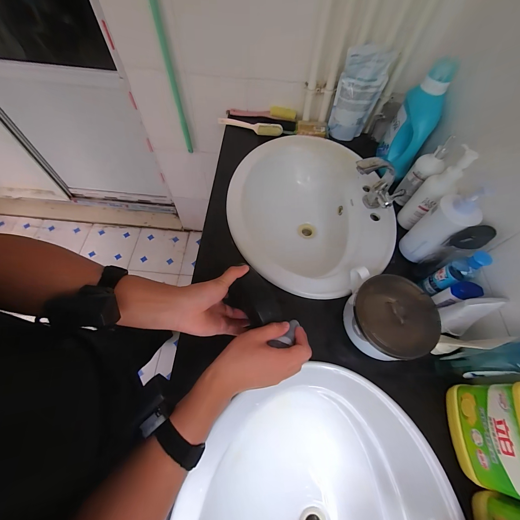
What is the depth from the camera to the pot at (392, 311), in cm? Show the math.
Edge pixels: (342, 318), (440, 318)
True span across the line of sight: about 19.0 cm
Span in pixels = 440 - 342 = 98 px
Focal length: about 250 px
Depth = focal length * true span / span in pixels = 250 * 19.0 / 98 = 48.5 cm
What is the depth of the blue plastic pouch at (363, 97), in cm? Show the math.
Edge pixels: (375, 44), (339, 141)
True span across the line of sight: about 30.3 cm
Span in pixels = sqrt((375 - 339)^2 + (141 - 44)^2) = 103 px
Depth = focal length * true span / span in pixels = 250 * 30.3 / 103 = 73.5 cm
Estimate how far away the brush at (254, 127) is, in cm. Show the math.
Edge pixels: (219, 123), (282, 131)
True span across the line of sight: about 21.2 cm
Span in pixels = sqrt((282 - 219)^2 + (131 - 123)^2) = 64 px
Depth = focal length * true span / span in pixels = 250 * 21.2 / 64 = 82.8 cm
